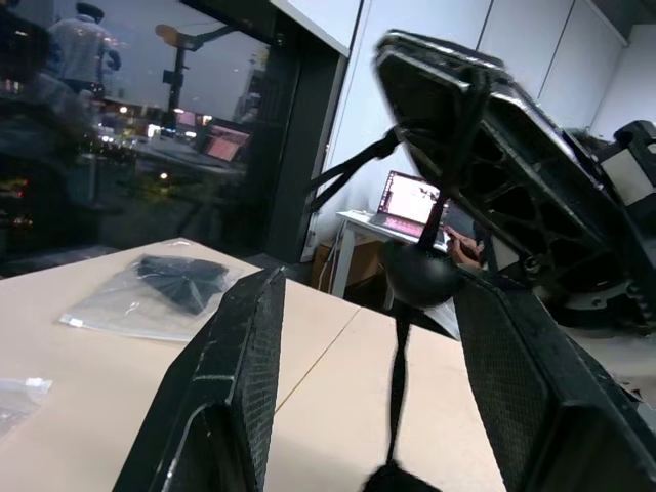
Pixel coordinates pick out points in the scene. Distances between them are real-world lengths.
The distance of the point at (443, 153) from the point at (19, 403) is about 42.1 cm.
The distance of the point at (260, 438) from the point at (630, 186) is about 10.3 cm.
The distance of the point at (523, 96) from the point at (554, 326) is about 4.8 cm.
The camera's distance to the point at (19, 403) comes out to 34.7 cm.
In camera coordinates, the point at (630, 186) has a depth of 9.8 cm.
The camera is separated from the point at (554, 326) by 6.9 cm.
The z-distance from the camera to the point at (260, 438) is 6.8 cm.
